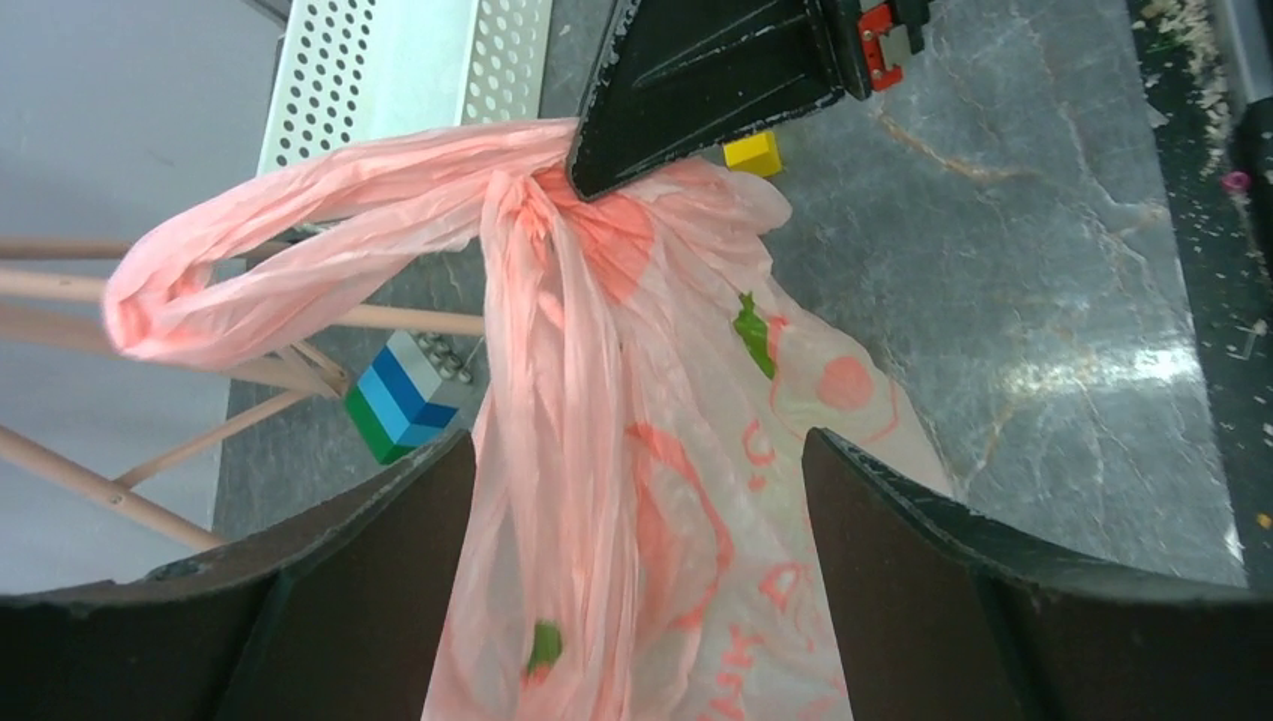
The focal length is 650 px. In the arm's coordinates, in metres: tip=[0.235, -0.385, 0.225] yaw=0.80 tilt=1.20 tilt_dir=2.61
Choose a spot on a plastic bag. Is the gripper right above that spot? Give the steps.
Plastic bag: pixel (638, 600)
Going straight down, the gripper lands at: (735, 464)
Offset right in the image ≈ -0.022 m
Offset up in the image ≈ -0.039 m
Image right, in the arm's axes = (cos(yaw), sin(yaw)) = (cos(0.80), sin(0.80)) = (0.697, 0.717)
Image up, in the arm's axes = (-sin(yaw), cos(yaw)) = (-0.717, 0.697)
Move = offset right × image right + offset up × image up = -0.022 × (0.697, 0.717) + (-0.039) × (-0.717, 0.697) = (0.013, -0.043) m
New position = tip + move = (0.235, -0.385) + (0.013, -0.043) = (0.248, -0.428) m
Distance to move = √(0.013² + (-0.043)²) = 0.045 m
Lined up (within 0.02 m)? 0.045 ≥ 0.02, so no
